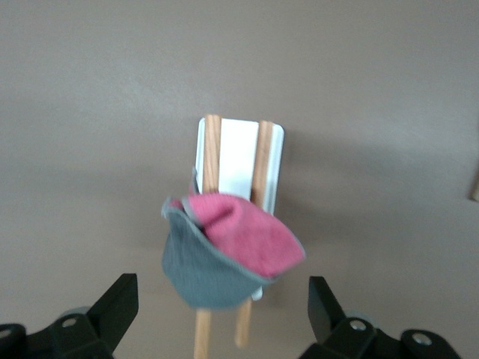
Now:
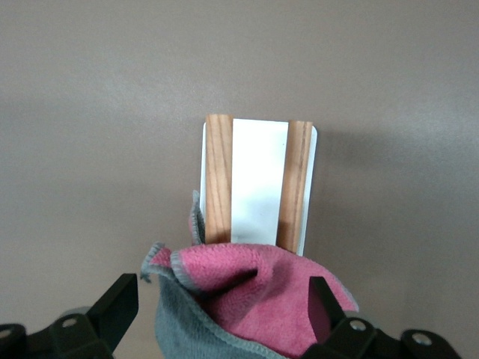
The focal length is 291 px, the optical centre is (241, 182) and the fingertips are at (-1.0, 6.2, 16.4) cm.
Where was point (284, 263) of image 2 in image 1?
[252, 211]
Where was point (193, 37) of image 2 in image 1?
[193, 57]
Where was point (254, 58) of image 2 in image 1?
[239, 74]
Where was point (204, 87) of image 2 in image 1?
[201, 94]
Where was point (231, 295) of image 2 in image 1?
[217, 225]
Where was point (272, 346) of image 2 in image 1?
[244, 266]
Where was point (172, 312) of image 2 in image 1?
[179, 239]
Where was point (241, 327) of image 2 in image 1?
[224, 249]
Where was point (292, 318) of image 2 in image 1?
[257, 252]
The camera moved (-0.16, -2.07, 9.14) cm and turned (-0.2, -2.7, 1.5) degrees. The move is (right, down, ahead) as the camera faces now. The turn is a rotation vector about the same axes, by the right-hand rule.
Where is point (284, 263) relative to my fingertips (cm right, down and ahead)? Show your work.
Same point in image 1: (252, 211)
Lens distortion: small
Without the rotation = (252, 211) rotated by (0.2, 2.7, -1.5) degrees = (267, 210)
Disparity in y = 210 - 263 = -53 px
Pixels from centre = 210 - 182 = 28 px
Depth = (focal length * move down - pixels from centre * move ahead) / disparity = (291 * (-2.07) - 28 * 9.14) / (-53) = (-602.37 - 255.92) / (-53) = -858.29 / (-53) = 16.2 cm
Right of the camera = (x - centre x) * depth / focal length = (284 - 241) * 16.2 / 291 = 2.4 cm
Down from the camera = (y - centre y) * depth / focal length = (263 - 182) * 16.2 / 291 = 4.5 cm
Offset = (right, down, depth) - fingertips = (2.4, 4.5, 16.2) - (-1.0, 6.2, 16.4) = (3.4, -1.7, -0.2) cm
If I closed now, would that point be between the fingertips? maybe
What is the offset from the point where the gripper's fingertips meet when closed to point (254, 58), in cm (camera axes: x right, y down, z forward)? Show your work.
Same point in image 1: (239, 74)
Lens distortion: small
Without the rotation = (239, 74) rotated by (0.2, 2.7, -1.5) degrees = (250, 73)
Disparity in y = 73 - 58 = 15 px
Pixels from centre = 73 - 182 = -109 px
Depth = (focal length * move down - pixels from centre * move ahead) / disparity = (291 * (-2.07) - (-109) * 9.14) / 15 = (-602.37 - (-996.26)) / 15 = 393.89 / 15 = 26.3 cm
Right of the camera = (x - centre x) * depth / focal length = (254 - 241) * 26.3 / 291 = 1.2 cm
Down from the camera = (y - centre y) * depth / focal length = (58 - 182) * 26.3 / 291 = -11.2 cm
Offset = (right, down, depth) - fingertips = (1.2, -11.2, 26.3) - (-1.0, 6.2, 16.4) = (2.2, -17.4, 9.9) cm
If I closed now, would that point be between the fingertips? no
